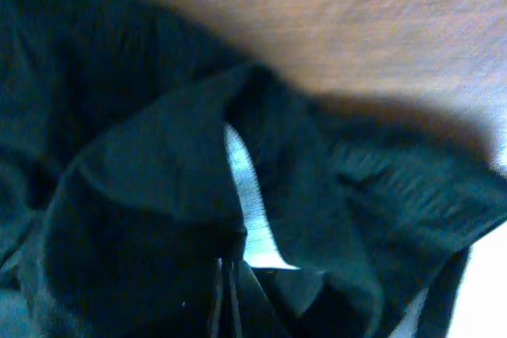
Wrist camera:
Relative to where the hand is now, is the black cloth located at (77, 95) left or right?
Left.

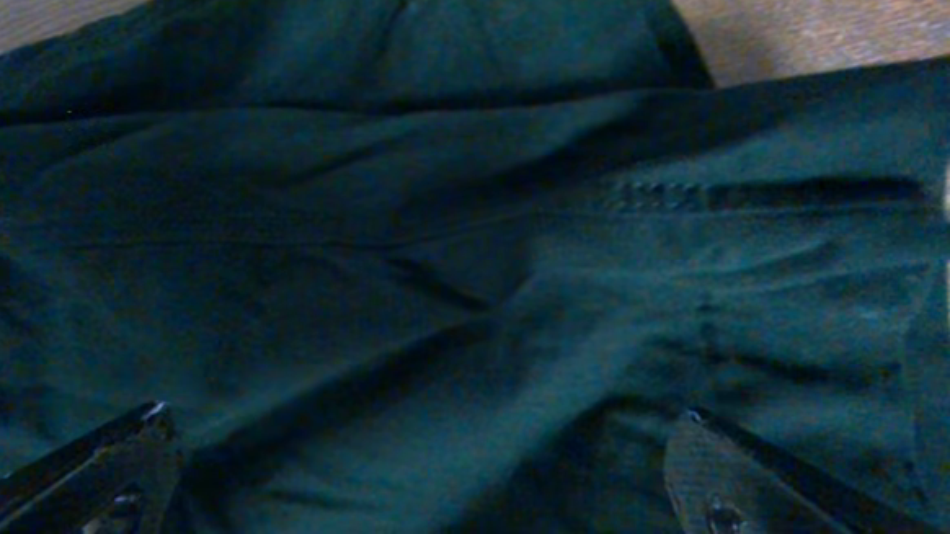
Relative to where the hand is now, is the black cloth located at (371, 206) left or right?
Left.

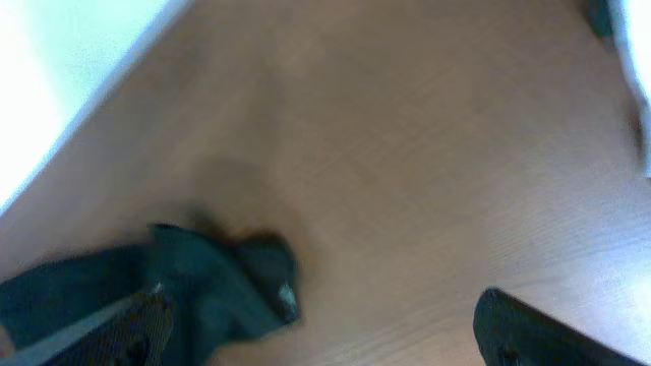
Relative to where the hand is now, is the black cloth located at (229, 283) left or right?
Left.

